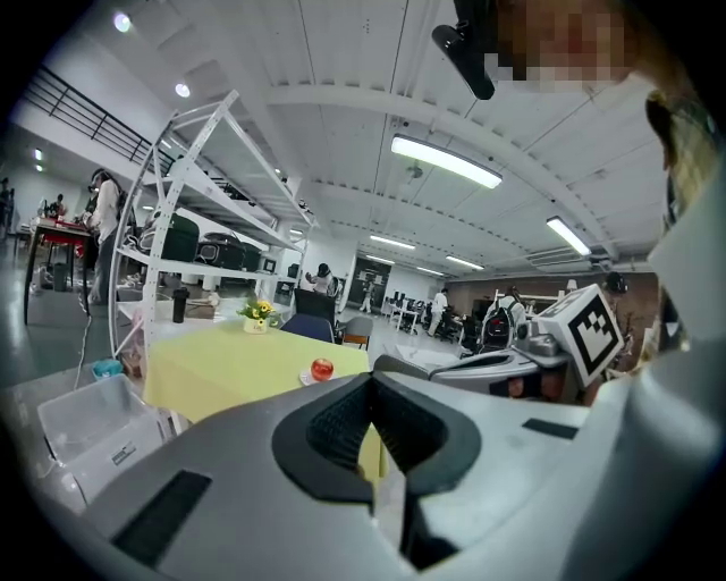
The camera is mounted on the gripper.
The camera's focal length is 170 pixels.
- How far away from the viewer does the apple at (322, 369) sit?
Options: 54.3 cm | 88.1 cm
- 54.3 cm
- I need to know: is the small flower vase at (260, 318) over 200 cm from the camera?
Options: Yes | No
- No
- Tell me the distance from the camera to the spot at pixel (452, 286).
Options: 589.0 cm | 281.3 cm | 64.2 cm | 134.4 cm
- 589.0 cm
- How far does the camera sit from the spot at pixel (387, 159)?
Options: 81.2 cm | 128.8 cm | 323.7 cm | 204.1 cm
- 204.1 cm
